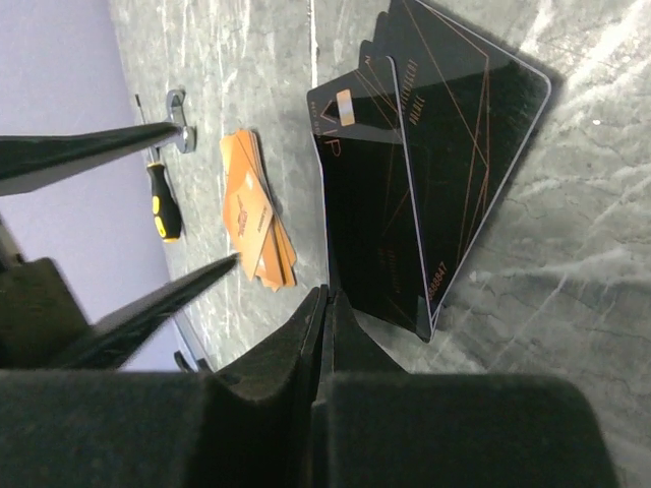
Operator: please estimate depth for the spot at (81, 248)
Tell me briefly.
Robot: 66.3 cm from the camera.
Operator: Taking 21 cm as the threshold, is the spot at (174, 179) beyond it from the camera?
Robot: Yes.
Operator: Need depth of the spot at (194, 38) from the camera. Tell me briefly.
Robot: Looks like 28.0 cm.
